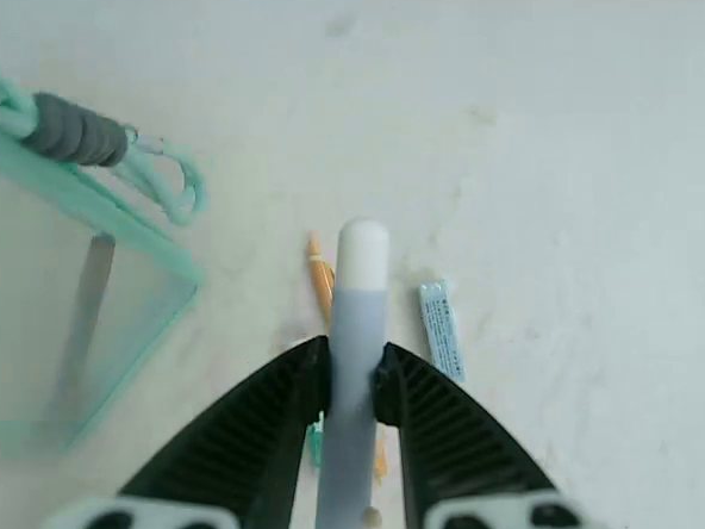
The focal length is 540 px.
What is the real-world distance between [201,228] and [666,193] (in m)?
0.290

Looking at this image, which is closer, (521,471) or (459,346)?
(521,471)

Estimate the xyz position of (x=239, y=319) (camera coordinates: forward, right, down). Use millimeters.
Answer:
(320, -66, 33)

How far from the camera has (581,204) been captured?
0.332 metres

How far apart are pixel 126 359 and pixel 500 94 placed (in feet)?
0.916

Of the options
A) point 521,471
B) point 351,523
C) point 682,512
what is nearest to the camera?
point 521,471

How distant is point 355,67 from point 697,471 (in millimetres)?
320

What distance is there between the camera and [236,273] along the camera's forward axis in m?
0.324

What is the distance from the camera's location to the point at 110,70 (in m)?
0.345

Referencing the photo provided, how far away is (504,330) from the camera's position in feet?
1.048

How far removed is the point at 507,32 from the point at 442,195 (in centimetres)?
11.8

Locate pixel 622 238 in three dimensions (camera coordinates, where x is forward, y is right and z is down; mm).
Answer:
(329, 168, -16)

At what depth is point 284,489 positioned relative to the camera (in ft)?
0.314

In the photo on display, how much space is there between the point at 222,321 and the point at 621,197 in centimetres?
25.8

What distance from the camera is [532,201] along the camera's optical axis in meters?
0.332

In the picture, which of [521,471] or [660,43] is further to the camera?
[660,43]

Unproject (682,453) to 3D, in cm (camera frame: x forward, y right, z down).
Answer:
(30.8, 19.4, 11.1)

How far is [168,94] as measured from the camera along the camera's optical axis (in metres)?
0.343

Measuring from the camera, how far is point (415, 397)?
0.110 metres

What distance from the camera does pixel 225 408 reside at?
10.3cm

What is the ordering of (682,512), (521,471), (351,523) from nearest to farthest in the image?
1. (521,471)
2. (351,523)
3. (682,512)

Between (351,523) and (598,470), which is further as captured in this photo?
(598,470)

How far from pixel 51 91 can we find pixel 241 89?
0.117 meters
